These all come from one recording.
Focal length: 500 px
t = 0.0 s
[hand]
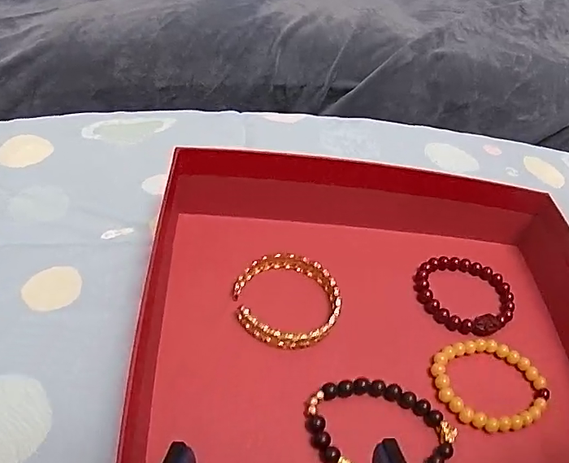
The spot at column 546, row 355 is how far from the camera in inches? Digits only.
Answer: 10.2
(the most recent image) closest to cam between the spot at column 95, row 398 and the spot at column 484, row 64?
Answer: spot at column 95, row 398
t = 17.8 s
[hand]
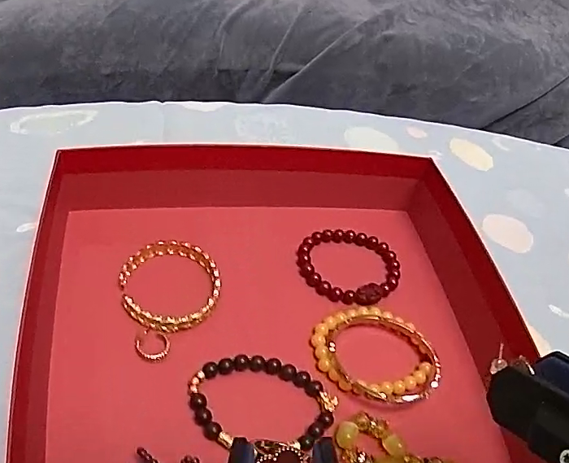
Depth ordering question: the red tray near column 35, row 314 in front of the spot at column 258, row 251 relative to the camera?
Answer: Yes.
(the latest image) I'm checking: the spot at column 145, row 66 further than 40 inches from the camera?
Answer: No.
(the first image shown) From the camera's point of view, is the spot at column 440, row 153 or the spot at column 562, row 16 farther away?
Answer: spot at column 562, row 16
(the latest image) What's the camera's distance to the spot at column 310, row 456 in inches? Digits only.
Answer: 8.5
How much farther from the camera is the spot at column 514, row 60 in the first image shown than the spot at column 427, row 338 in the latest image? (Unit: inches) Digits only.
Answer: 23.7
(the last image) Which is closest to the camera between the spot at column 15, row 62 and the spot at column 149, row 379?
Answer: spot at column 149, row 379
